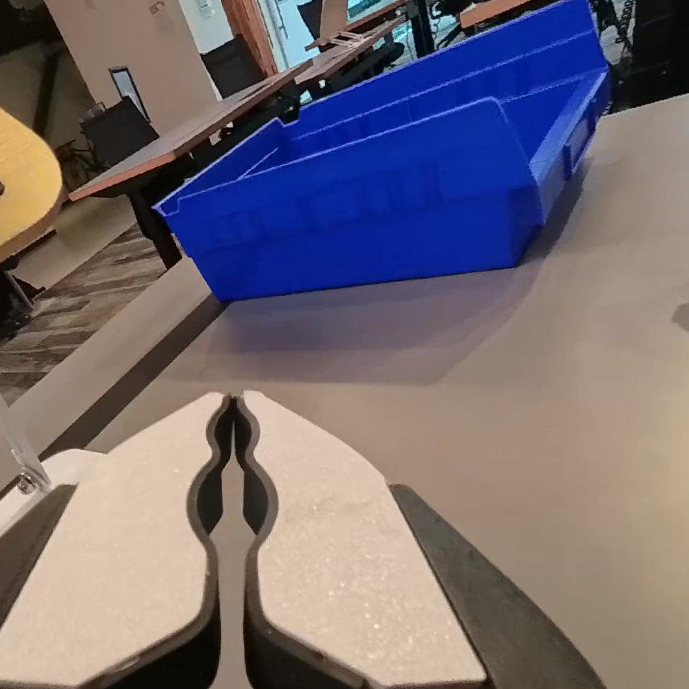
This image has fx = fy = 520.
Check if the surface at <390, 47> is closer to camera than the surface at <277, 196>.
no
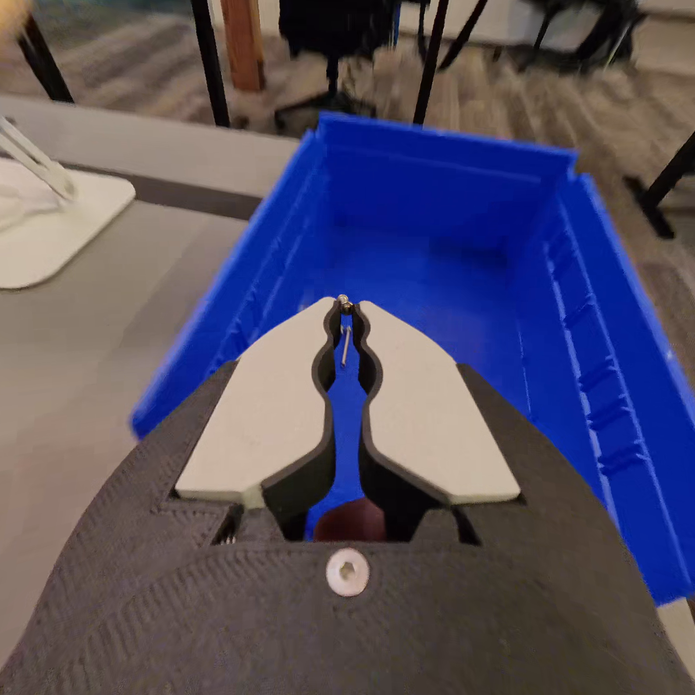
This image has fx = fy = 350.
Check if the surface at <137, 199> is closer to camera than the surface at <478, 511>.
no
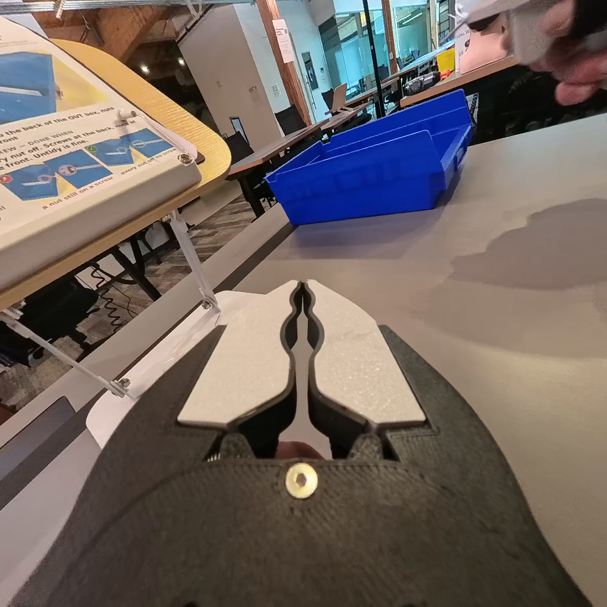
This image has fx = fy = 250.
Check if the surface at <506, 190> is closer to camera than the surface at <300, 193>.
yes
